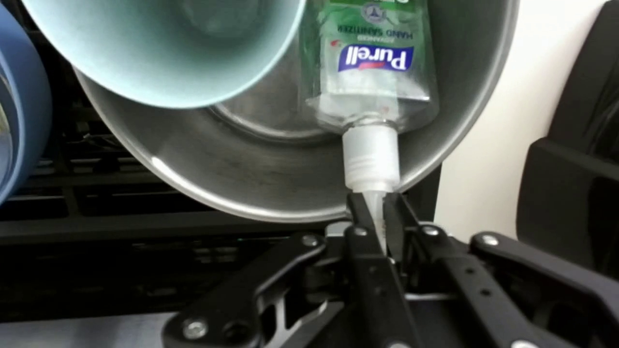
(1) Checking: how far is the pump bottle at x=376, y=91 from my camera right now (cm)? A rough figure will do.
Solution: About 18 cm from the camera.
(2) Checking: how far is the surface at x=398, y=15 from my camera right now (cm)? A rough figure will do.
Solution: About 19 cm from the camera.
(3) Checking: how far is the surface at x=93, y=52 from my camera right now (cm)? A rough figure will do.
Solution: About 11 cm from the camera.
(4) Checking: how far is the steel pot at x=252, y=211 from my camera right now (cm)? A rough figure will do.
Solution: About 19 cm from the camera.
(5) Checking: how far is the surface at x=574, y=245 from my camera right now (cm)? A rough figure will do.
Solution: About 30 cm from the camera.
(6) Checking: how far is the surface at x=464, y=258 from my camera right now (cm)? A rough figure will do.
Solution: About 10 cm from the camera.
